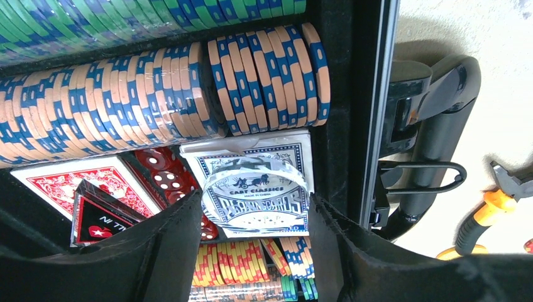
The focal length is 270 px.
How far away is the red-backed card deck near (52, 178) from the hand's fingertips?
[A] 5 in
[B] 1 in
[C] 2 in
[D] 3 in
[A] 5 in
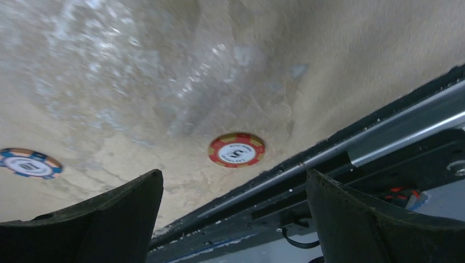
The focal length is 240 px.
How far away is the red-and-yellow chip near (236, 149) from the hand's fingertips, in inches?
1 in
